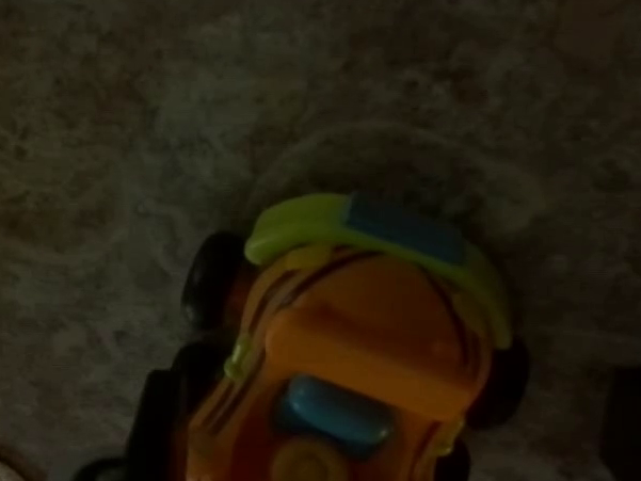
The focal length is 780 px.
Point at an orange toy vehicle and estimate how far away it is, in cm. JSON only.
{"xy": [359, 358], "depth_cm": 17.5}
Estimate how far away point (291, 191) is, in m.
0.224
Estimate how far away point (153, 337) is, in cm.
26.2
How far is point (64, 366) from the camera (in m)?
0.278
